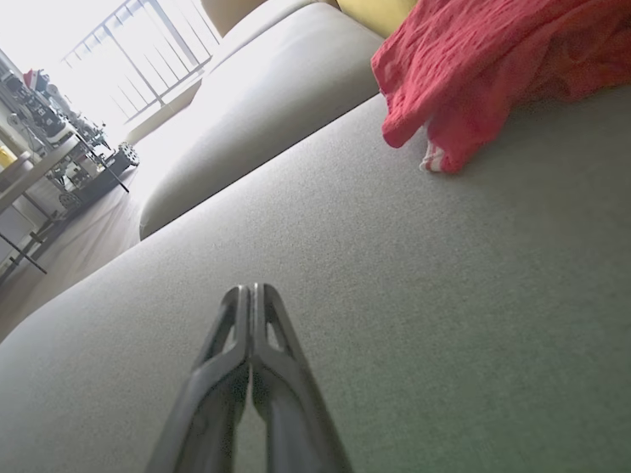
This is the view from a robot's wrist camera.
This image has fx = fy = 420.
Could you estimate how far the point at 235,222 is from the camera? It's 0.390 metres away.
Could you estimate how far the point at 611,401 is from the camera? It's 0.161 metres away.
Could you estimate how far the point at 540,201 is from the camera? It's 0.232 metres away.
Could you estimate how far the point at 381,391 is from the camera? It's 0.199 metres away.
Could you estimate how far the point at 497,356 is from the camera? It's 0.188 metres away.
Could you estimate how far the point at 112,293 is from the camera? It's 0.431 metres away.
